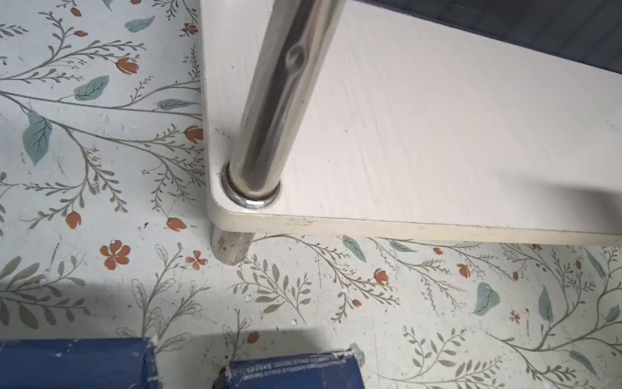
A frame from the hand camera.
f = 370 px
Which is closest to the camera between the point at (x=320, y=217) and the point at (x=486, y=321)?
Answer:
point at (x=320, y=217)
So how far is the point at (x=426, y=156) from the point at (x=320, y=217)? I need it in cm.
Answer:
9.6
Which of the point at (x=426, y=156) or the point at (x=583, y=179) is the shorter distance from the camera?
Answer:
point at (x=426, y=156)
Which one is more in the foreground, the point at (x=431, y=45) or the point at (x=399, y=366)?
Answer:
point at (x=399, y=366)
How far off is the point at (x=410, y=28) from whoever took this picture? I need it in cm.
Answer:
34.0
